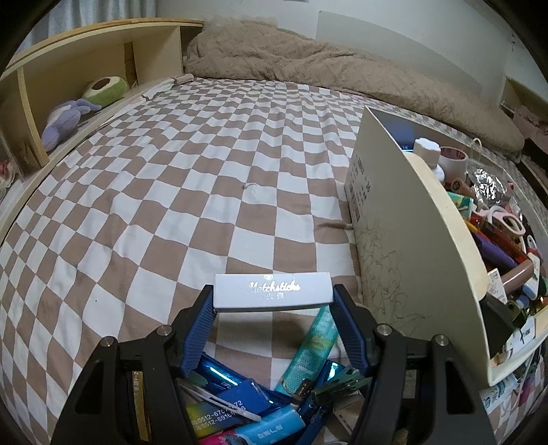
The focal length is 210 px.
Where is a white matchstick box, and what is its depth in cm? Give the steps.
Location: (273, 291)
Edge pixels: (272, 274), (273, 311)
Apparent span = √((273 - 272)² + (311 - 274)²) = 37 px
Actual span ≈ 1.9 cm
Depth = focal length · actual span / apparent span = 210 · 1.9 / 37 = 10.8 cm
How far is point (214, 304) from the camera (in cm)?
10.0
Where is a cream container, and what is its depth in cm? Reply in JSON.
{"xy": [421, 233], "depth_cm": 9.6}
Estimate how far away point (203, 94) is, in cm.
48.9
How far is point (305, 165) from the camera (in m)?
0.29
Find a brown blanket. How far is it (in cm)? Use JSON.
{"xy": [325, 65], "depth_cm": 61.6}
